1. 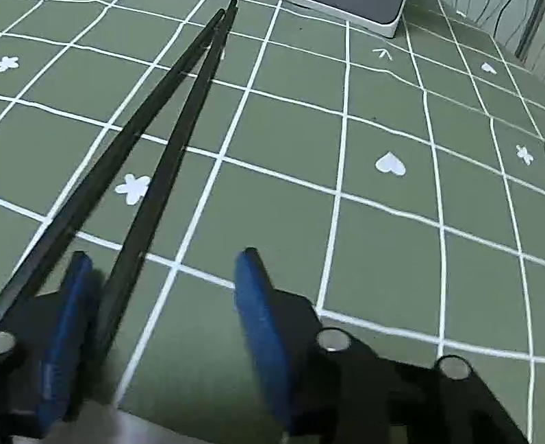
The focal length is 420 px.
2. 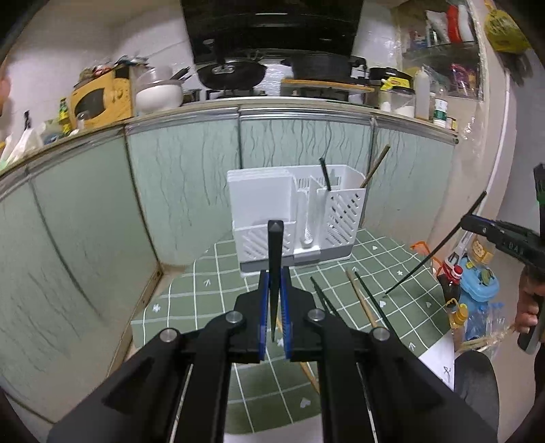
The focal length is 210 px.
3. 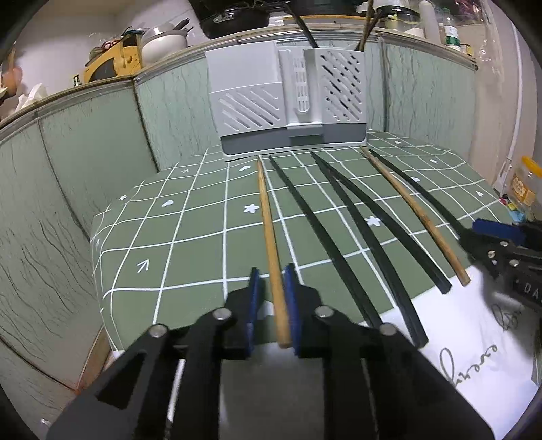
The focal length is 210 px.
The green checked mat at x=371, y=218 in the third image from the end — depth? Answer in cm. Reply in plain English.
Somewhere near 16.3 centimeters.

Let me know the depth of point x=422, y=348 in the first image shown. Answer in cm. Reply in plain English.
It's about 13.7 centimeters away.

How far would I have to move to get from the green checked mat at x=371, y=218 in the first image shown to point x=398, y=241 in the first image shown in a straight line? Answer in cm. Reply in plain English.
Close to 1.4 centimeters.

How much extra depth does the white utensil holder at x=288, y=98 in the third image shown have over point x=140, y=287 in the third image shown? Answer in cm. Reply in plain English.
Around 13.4 centimeters deeper.

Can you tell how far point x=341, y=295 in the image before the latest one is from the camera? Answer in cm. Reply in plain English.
Point x=341, y=295 in the image before the latest one sits about 34.7 centimeters away.

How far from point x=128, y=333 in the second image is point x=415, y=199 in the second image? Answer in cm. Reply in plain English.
128.1 centimeters

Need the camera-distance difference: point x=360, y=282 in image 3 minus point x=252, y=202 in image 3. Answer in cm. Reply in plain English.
Just about -8.2 centimeters.

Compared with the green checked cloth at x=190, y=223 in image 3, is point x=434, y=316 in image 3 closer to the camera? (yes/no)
Yes

